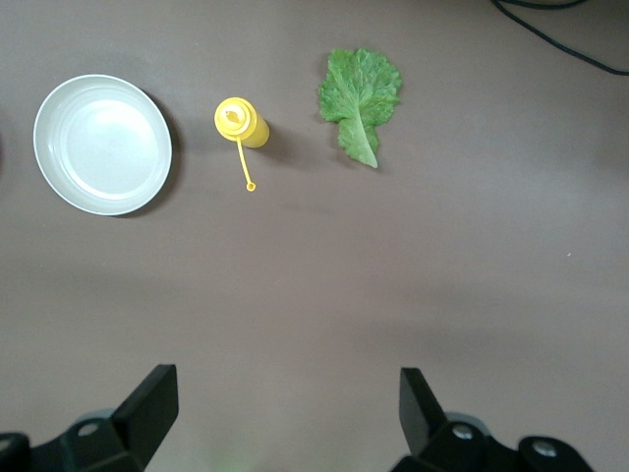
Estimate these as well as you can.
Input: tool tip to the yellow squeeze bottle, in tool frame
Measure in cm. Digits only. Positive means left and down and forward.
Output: 7.2, -15.5, 27.6
